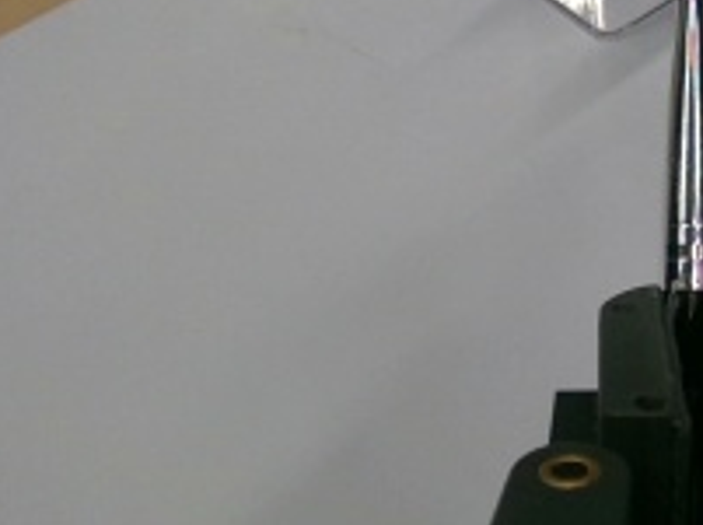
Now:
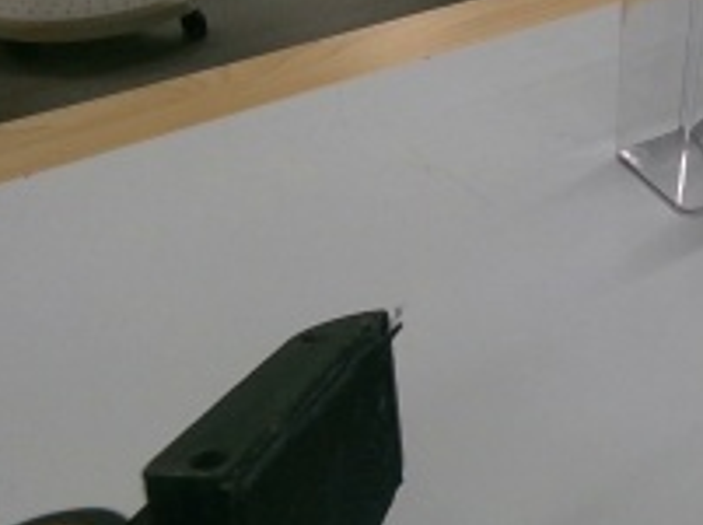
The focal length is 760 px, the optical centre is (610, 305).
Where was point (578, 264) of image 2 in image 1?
[486, 121]
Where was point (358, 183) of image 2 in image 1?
[225, 64]
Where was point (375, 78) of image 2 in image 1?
out of view
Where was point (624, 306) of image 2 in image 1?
[542, 164]
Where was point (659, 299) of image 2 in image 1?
[582, 149]
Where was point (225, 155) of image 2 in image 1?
[69, 55]
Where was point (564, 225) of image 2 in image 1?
[466, 76]
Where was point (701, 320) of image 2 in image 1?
[632, 167]
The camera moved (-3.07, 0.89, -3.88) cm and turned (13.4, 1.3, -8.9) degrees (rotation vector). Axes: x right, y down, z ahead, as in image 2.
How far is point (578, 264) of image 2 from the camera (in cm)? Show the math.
Match in image 1: (486, 121)
Lens distortion: small
With the camera's turn undone = (486, 121) rotated by (-13.4, -1.3, 8.9) degrees = (488, 284)
Parallax in x = 488 - 578 = -90 px
Pixels from centre = 488 - 610 = -122 px
Depth = (focal length · move right - pixels from centre · move ahead) / parallax = (760 · (-3.07) - (-122) · (-3.88)) / (-90) = (-2333.2 - 473.36) / (-90) = -2806.56 / (-90) = 31.2 cm
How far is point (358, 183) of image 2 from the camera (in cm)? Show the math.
Match in image 1: (225, 64)
Lens distortion: small
With the camera's turn undone = (225, 64) rotated by (-13.4, -1.3, 8.9) degrees = (251, 192)
Parallax in x = 251 - 358 = -107 px
Pixels from centre = 251 - 610 = -359 px
Depth = (focal length · move right - pixels from centre · move ahead) / parallax = (760 · (-3.07) - (-359) · (-3.88)) / (-107) = (-2333.2 - 1392.92) / (-107) = -3726.12 / (-107) = 34.8 cm
